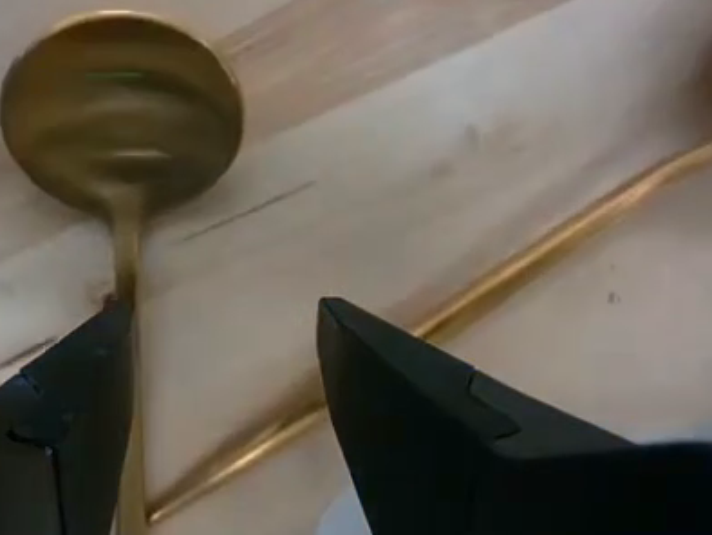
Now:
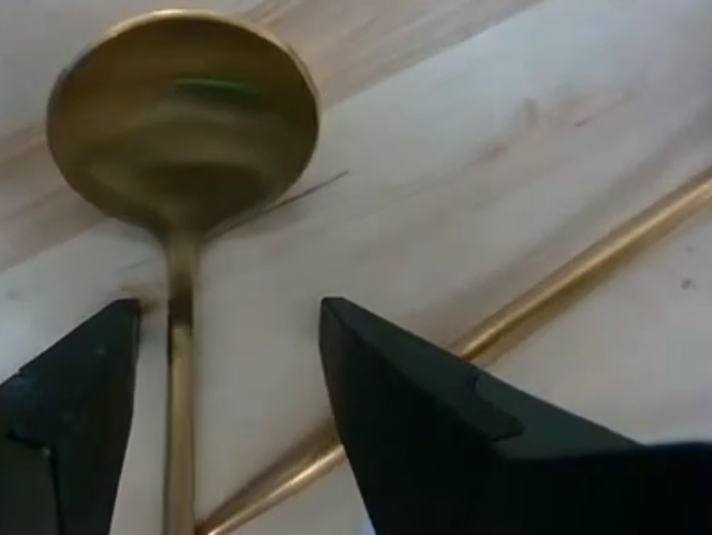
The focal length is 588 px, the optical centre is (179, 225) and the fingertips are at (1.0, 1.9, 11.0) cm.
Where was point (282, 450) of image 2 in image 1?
[226, 435]
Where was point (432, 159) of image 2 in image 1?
[384, 175]
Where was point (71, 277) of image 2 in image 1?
[49, 271]
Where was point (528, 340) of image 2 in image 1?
[456, 340]
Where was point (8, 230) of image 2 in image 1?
out of view
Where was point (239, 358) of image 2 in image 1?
[192, 348]
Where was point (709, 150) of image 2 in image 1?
[622, 176]
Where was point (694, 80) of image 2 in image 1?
[611, 113]
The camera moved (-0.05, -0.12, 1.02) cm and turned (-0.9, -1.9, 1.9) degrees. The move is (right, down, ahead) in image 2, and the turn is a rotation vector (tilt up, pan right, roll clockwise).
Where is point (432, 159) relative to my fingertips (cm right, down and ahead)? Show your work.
Same point in image 1: (384, 175)
Lens distortion: small
With the camera's turn undone = (384, 175) rotated by (0.9, 1.9, -1.9) degrees = (405, 158)
Shift in x = 405 - 432 = -27 px
Pixels from centre = 405 - 179 = 226 px
Depth = (focal length * move right - pixels from centre * move ahead) / shift = (588 * (-0.05) - 226 * 1.02) / (-27) = (-29.4 - 230.52) / (-27) = -259.92 / (-27) = 9.6 cm
Right of the camera = (x - centre x) * depth / focal length = (432 - 179) * 9.6 / 588 = 4.1 cm
Down from the camera = (y - centre y) * depth / focal length = (159 - 225) * 9.6 / 588 = -1.1 cm
From the fingertips = (right, down, depth) - fingertips = (4.1, -1.1, 9.6) - (1.0, 1.9, 11.0) = (3.1, -3.0, -1.4) cm
Is that point where the fingertips would close? no
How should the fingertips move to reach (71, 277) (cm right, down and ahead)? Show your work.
Same point in image 1: (49, 271)
Lens distortion: small, but the shift is too small to rely on once the turn is undone
Depth ≈ 10.1 cm
Right of the camera = (x - centre x) * depth / focal length = (71 - 179) * 10.1 / 588 = -1.9 cm
Down from the camera = (y - centre y) * depth / focal length = (277 - 225) * 10.1 / 588 = 0.9 cm
From the fingertips = (right, down, depth) - fingertips = (-1.9, 0.9, 10.1) - (1.0, 1.9, 11.0) = (-2.9, -1.0, -0.9) cm
Is that point where the fingertips would close? maybe
